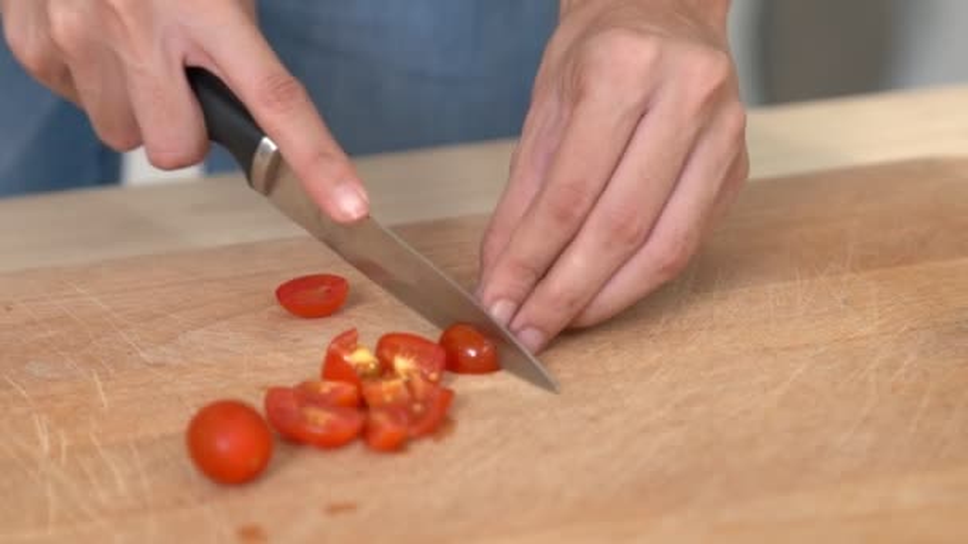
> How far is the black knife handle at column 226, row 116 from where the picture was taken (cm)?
66.2 centimeters
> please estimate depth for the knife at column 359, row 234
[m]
0.670 meters
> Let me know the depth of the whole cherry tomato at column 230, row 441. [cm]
58.4 centimeters
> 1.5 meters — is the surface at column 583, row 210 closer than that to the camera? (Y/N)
Y
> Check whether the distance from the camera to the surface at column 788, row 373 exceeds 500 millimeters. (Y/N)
Y
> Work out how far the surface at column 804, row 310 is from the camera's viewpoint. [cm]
68.6 centimeters
